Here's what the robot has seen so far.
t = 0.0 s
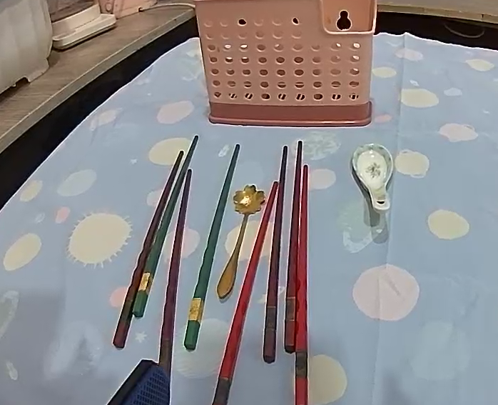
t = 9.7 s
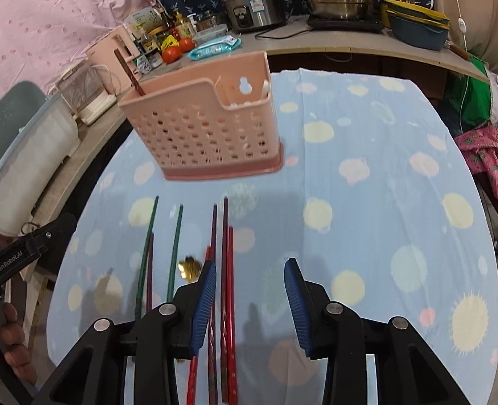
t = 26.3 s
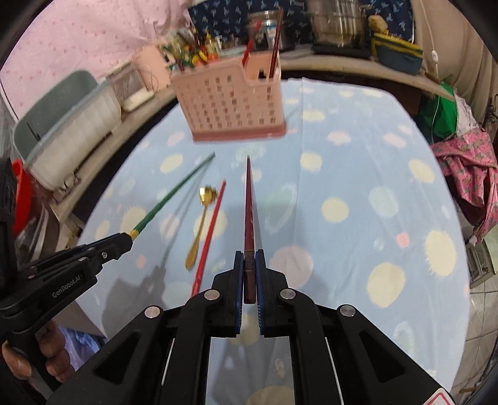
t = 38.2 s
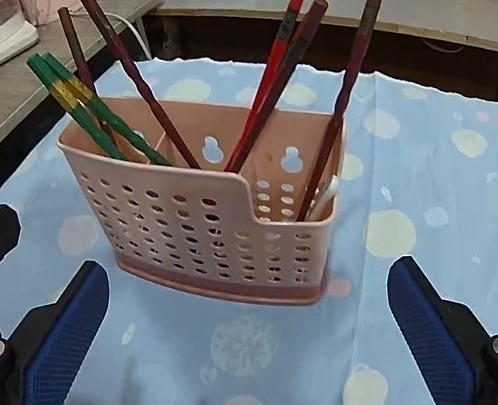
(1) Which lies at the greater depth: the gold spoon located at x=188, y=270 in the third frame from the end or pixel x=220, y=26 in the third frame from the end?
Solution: pixel x=220, y=26 in the third frame from the end
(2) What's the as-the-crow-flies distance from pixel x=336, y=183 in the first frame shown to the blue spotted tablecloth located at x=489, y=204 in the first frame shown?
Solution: It's about 13.8 cm.
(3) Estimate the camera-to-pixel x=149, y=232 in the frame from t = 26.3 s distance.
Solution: Pixel x=149, y=232 in the frame from t = 26.3 s sits about 26.1 cm away.
